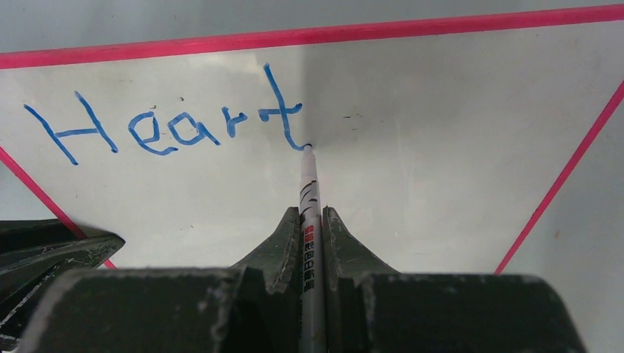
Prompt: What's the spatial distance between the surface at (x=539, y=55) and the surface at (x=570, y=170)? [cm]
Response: ~9.7 cm

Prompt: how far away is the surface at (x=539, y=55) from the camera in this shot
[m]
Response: ~0.155 m

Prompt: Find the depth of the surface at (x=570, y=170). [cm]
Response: ~20.8 cm

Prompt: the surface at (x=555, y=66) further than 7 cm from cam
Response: yes

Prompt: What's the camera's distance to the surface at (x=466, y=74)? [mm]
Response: ~160 mm

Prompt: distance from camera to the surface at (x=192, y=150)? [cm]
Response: ~18.3 cm

